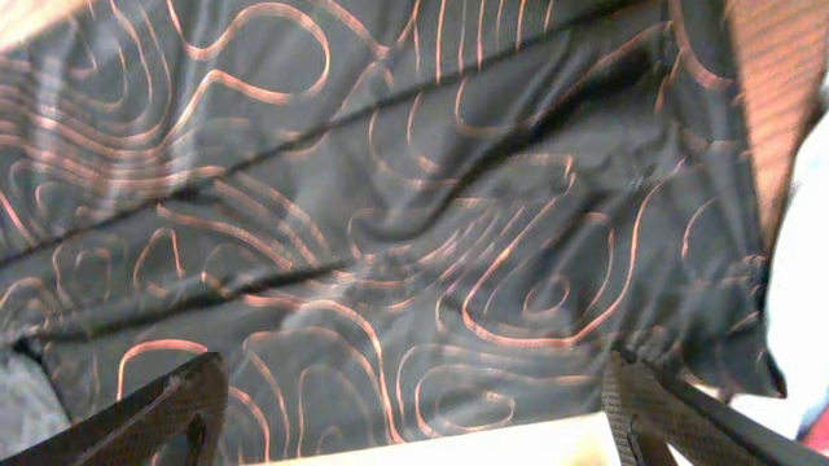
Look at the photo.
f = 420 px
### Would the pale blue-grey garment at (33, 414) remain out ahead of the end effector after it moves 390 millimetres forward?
nope

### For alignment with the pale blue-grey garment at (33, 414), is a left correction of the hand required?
yep

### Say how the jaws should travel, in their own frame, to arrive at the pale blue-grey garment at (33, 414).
left: 312 millimetres, down: 209 millimetres, forward: 176 millimetres

